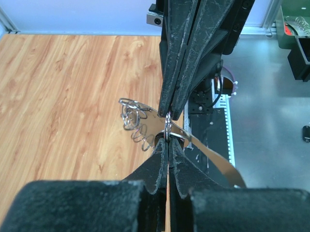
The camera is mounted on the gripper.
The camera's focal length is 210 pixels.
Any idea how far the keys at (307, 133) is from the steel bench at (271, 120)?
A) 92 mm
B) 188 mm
A)
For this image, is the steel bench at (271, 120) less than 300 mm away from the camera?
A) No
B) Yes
A)
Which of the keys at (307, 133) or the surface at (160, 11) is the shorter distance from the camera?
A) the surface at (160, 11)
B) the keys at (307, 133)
A)
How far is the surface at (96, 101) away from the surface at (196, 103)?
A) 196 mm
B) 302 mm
B)
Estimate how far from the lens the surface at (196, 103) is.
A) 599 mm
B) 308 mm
A)
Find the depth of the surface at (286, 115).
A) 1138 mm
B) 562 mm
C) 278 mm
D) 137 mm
B)
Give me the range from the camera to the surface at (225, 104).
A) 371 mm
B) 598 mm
B)
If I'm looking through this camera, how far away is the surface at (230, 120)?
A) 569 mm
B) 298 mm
A)
